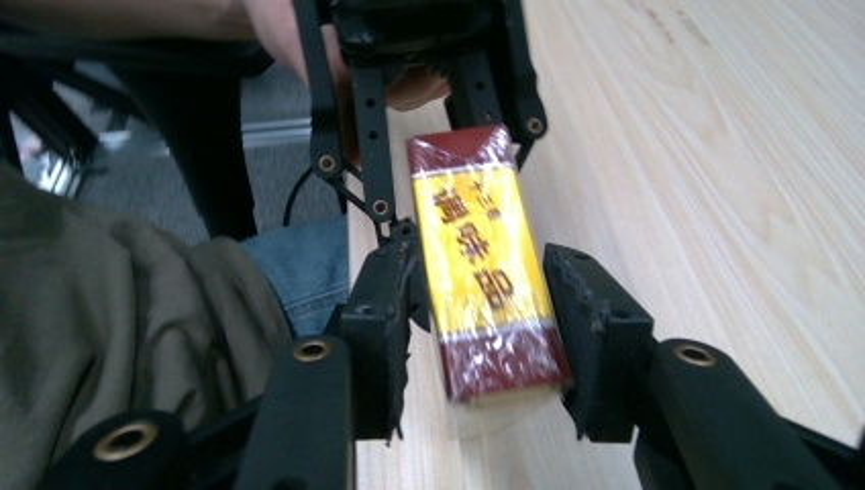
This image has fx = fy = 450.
**Question:** Taking the box located at (484, 266) as the reference, is the olive garment located at (123, 327) farther or closer from the camera's point of view?
**Answer:** Farther.

**Question:** Is the box located at (484, 266) under 1 cm across? Write 1 for yes and 0 for no.
**Answer:** 0

**Question:** To be centred horizontally in the shot, must the olive garment located at (123, 327) move to the right or to the left?
**Answer:** Right.

